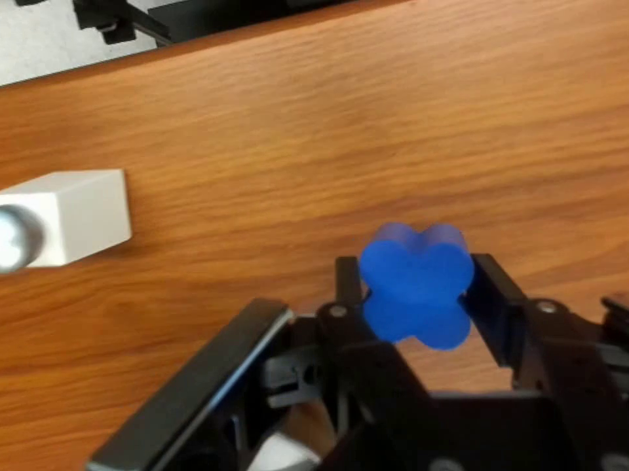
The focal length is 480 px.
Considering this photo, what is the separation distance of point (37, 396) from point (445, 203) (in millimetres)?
258

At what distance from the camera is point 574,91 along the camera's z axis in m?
0.234

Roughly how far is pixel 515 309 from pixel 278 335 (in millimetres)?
66

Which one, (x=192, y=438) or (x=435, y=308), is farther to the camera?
(x=435, y=308)

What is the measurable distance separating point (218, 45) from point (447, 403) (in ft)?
0.670

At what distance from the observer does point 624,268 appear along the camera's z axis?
253 millimetres

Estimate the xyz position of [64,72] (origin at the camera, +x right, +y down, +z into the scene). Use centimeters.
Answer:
(-12.6, -8.3, 24.8)

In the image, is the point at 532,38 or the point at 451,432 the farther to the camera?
the point at 532,38

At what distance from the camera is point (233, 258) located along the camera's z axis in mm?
260

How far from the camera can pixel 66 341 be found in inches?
10.91

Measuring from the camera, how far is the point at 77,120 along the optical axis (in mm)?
246

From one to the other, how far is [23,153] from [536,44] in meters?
0.262

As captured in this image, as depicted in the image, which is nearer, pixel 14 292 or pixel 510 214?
pixel 510 214

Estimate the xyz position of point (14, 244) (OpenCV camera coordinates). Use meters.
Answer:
(-0.110, 0.003, 0.182)

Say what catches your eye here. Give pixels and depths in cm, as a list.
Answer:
- blue block (418, 281): 16.4 cm

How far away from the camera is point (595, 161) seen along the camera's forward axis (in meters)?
0.241

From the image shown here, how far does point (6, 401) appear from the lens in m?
0.288

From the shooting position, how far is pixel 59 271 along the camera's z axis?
26.7 cm
